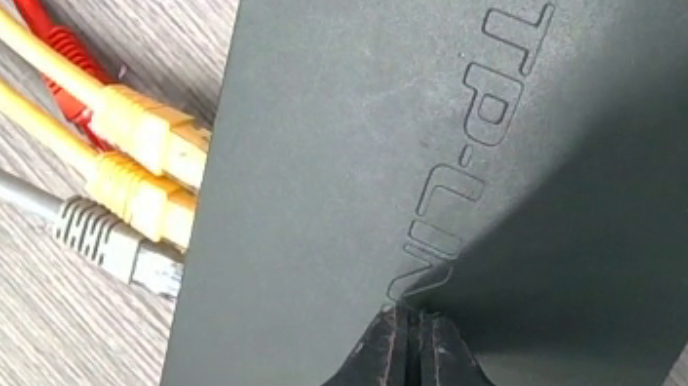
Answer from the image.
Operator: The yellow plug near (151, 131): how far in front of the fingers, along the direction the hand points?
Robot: around 0.043 m
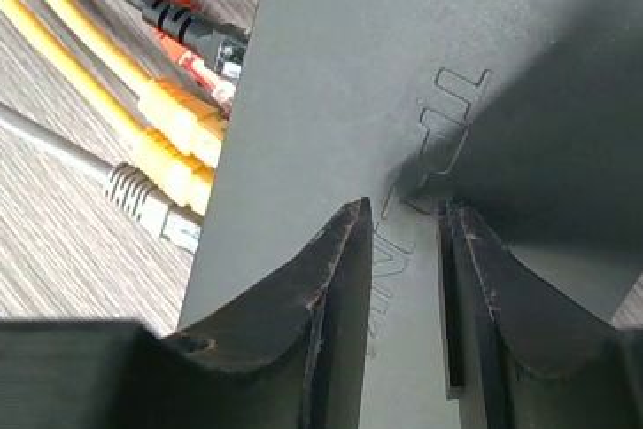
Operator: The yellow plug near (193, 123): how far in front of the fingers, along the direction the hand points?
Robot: around 0.039 m
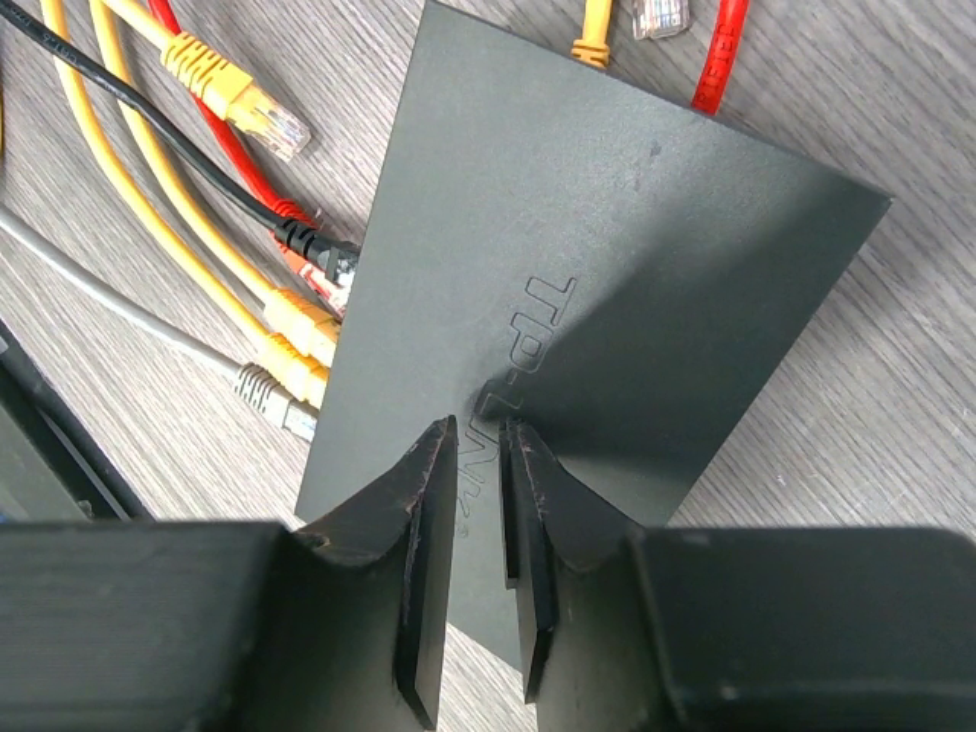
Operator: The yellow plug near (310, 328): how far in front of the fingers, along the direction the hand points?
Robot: around 0.044 m
